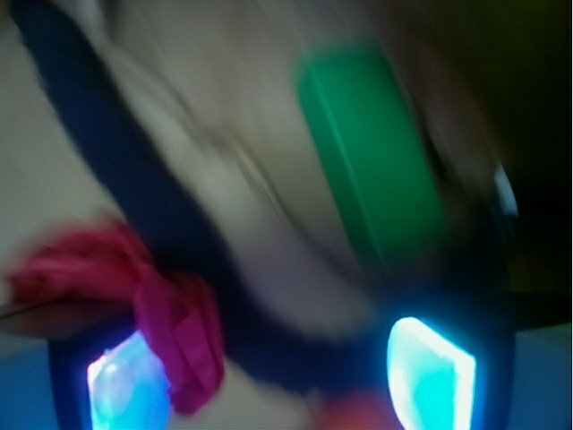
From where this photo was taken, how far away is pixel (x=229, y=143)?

about 98 millimetres

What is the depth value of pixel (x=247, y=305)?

about 100 millimetres

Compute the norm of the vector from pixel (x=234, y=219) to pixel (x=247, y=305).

about 30 millimetres

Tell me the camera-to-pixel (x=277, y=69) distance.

about 100 millimetres

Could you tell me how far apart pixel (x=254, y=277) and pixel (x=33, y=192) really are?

about 78 millimetres

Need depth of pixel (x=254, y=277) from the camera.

about 101 millimetres

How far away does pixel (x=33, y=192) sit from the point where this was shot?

about 91 millimetres

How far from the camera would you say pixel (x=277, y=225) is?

about 101 millimetres

